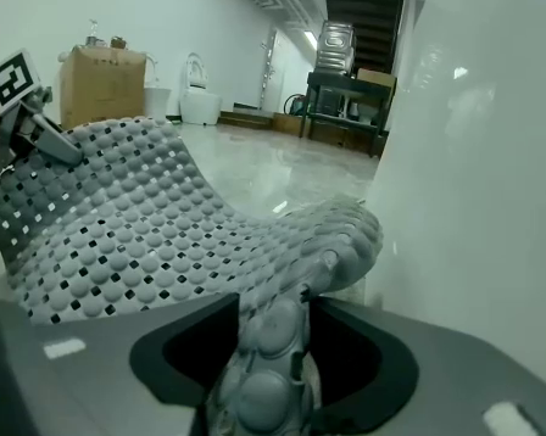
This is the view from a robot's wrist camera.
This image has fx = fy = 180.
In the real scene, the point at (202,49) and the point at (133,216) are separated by 3.1 m, point to point.
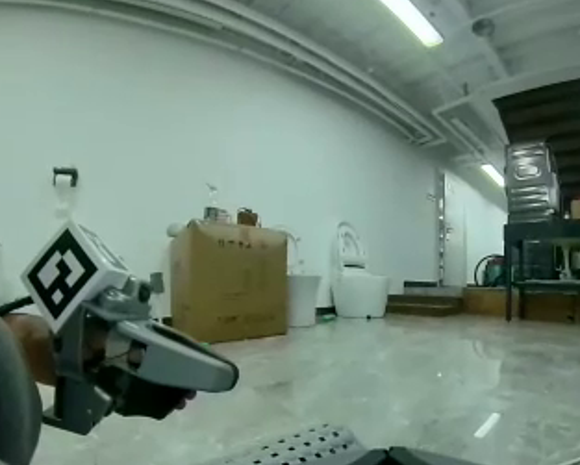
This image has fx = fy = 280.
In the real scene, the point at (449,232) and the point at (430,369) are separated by 4.0 m, point to point.
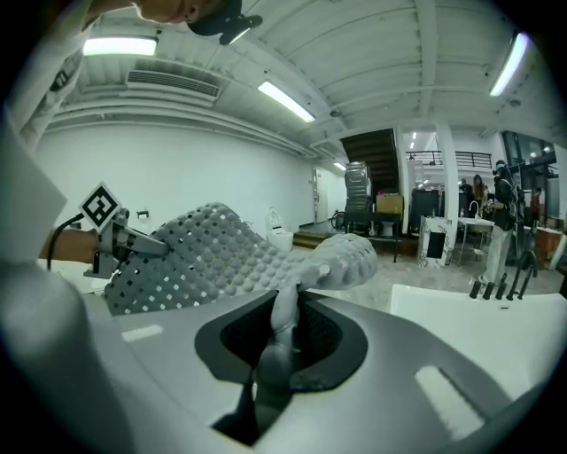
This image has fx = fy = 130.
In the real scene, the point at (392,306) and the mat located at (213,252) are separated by 0.7 m, point to point.
